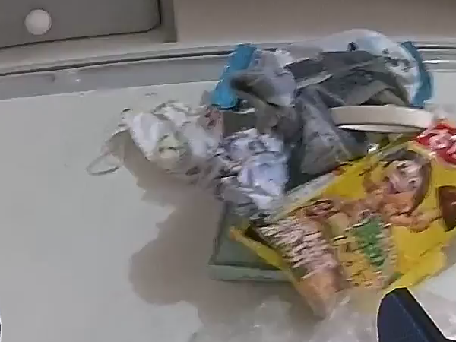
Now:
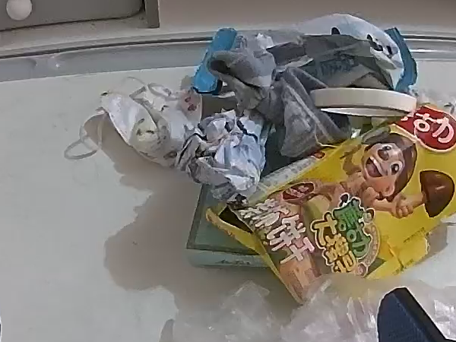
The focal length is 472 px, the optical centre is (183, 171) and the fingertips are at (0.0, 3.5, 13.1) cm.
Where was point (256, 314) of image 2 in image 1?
[278, 327]
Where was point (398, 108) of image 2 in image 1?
[415, 124]
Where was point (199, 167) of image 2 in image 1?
[223, 187]
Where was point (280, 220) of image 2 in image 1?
[301, 237]
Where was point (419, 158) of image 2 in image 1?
[435, 174]
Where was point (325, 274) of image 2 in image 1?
[346, 289]
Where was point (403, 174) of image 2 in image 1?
[420, 190]
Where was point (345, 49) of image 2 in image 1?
[362, 65]
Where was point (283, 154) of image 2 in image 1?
[303, 171]
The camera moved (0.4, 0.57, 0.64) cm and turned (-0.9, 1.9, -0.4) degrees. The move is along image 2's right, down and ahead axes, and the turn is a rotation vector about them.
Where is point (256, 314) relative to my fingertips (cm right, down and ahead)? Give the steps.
Match in image 1: (278, 327)
Lens distortion: too large to triangulate
Depth ≈ 22.7 cm
Right of the camera ≈ 3.7 cm
Down from the camera ≈ 7.1 cm
From the fingertips = (right, down, depth) − fingertips = (3.7, 7.1, 22.7) − (0.0, 3.5, 13.1) = (3.7, 3.6, 9.6) cm
Between the fingers? no
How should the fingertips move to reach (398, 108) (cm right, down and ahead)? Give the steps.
Match in image 1: (415, 124)
Lens distortion: too large to triangulate
Depth ≈ 23.5 cm
Right of the camera ≈ 11.6 cm
Down from the camera ≈ -3.4 cm
From the fingertips = (right, down, depth) − fingertips = (11.6, -3.4, 23.5) − (0.0, 3.5, 13.1) = (11.6, -6.9, 10.4) cm
Between the fingers? no
